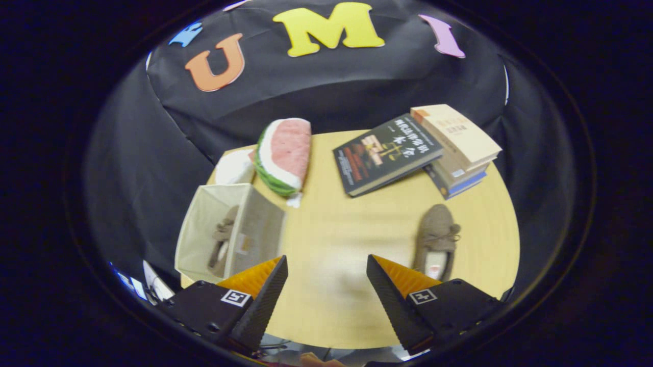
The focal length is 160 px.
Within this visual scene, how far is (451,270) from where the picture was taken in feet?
0.638

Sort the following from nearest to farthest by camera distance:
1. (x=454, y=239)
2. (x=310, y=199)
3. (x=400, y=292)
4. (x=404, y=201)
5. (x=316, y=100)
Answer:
(x=400, y=292)
(x=454, y=239)
(x=404, y=201)
(x=310, y=199)
(x=316, y=100)

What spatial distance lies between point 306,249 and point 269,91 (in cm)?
66.6

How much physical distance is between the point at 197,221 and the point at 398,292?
1.561 feet

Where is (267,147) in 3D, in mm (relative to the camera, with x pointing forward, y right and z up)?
(406, -172, 122)

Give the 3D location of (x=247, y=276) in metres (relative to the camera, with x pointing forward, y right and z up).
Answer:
(0.090, -0.060, -0.074)

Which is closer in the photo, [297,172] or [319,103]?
[297,172]

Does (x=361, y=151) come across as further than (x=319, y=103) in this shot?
No

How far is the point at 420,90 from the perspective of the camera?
0.489m

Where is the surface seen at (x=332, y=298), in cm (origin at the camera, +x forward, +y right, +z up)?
(27.4, 0.3, -27.7)

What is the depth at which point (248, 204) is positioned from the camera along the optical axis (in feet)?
0.921

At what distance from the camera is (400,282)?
84 millimetres

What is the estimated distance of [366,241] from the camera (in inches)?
13.60

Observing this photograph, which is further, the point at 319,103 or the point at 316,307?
the point at 319,103

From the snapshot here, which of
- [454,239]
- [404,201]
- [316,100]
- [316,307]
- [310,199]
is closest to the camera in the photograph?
[454,239]

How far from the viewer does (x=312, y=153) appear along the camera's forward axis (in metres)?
0.563

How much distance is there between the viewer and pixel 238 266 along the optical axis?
21.9 centimetres

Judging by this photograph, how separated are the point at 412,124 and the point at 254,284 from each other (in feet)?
1.575

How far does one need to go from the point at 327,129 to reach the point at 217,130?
1.960 feet

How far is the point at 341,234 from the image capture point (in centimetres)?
36.8

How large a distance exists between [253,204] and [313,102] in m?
0.520

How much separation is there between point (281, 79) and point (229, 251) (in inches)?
26.03

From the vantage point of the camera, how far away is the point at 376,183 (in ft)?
1.240
